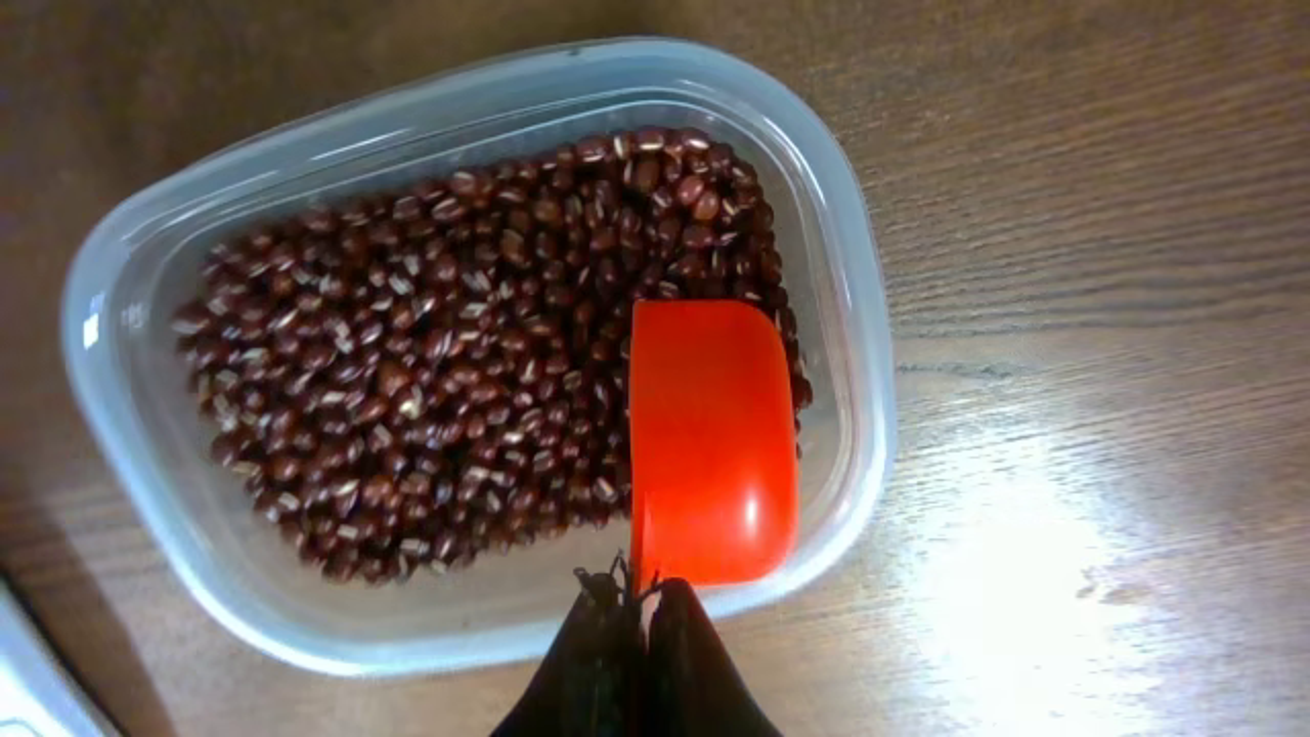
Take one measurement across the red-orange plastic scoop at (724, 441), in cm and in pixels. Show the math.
Real span ≈ 2.9 cm
Endpoints: (632, 444), (793, 439)
Apparent span = √((793 − 632)² + (444 − 439)²) = 161 px
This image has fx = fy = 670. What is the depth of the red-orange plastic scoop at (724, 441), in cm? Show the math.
Distance = focal length × real span / apparent span = 670 × 2.9 / 161 = 12.1 cm
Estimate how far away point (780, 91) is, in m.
0.111
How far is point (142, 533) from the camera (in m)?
0.234
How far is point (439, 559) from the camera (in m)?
0.165
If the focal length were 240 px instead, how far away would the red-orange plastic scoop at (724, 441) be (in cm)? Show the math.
Distance = focal length × real span / apparent span = 240 × 2.9 / 161 = 4.3 cm
